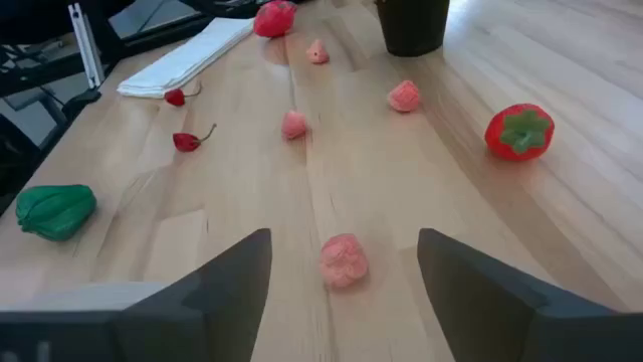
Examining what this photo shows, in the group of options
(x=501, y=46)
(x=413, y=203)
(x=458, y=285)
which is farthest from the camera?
(x=501, y=46)

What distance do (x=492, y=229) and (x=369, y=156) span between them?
110mm

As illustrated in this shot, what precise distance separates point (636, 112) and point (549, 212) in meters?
0.120

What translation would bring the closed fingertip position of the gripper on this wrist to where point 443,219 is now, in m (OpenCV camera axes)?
(0.072, 0.006, 0.103)

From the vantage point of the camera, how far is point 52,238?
28.0 centimetres

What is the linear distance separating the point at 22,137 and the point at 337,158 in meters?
0.509

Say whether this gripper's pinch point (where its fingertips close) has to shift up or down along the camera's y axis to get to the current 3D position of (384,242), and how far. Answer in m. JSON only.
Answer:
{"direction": "down", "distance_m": 0.020}

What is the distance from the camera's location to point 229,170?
30.5 cm

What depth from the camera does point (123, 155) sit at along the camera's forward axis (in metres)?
0.376

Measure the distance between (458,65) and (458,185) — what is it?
0.170 m

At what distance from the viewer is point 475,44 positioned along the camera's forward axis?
356 millimetres

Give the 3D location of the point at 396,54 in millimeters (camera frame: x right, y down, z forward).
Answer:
(92, -150, 382)

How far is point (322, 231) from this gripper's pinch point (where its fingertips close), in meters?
0.121

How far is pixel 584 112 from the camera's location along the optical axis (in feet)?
0.811

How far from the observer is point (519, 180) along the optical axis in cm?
21.8

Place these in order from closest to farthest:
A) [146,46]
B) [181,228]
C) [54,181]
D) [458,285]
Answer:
[458,285] < [181,228] < [54,181] < [146,46]

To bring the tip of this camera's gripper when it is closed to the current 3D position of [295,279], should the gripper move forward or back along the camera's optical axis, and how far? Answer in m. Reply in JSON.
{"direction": "forward", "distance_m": 0.100}

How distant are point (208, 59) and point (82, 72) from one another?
0.337 m

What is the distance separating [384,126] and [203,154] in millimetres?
184

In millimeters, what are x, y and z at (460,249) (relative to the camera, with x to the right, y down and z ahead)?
(38, 18, 87)

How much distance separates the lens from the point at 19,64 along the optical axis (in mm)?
678

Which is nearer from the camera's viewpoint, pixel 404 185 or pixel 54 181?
pixel 404 185

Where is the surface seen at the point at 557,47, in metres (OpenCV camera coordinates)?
(0.234, -0.132, 0.315)

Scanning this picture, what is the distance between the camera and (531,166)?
22.4 cm

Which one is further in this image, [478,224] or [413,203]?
[413,203]

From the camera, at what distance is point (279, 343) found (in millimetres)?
183

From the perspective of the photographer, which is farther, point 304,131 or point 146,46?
point 146,46
